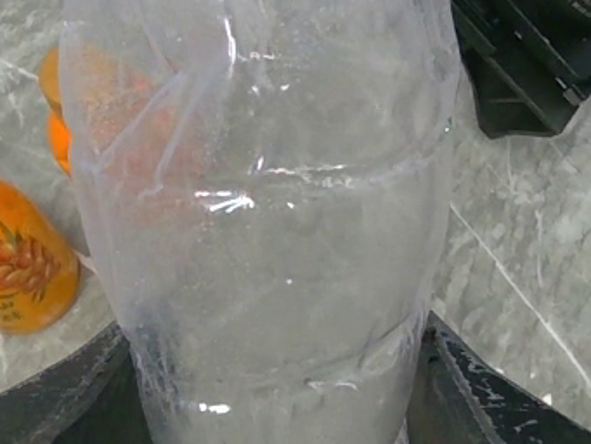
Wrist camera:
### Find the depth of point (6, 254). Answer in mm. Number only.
350

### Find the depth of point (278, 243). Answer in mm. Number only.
102

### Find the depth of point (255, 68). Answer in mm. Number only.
96

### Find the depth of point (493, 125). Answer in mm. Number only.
415

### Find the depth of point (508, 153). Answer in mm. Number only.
445

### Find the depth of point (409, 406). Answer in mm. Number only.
124

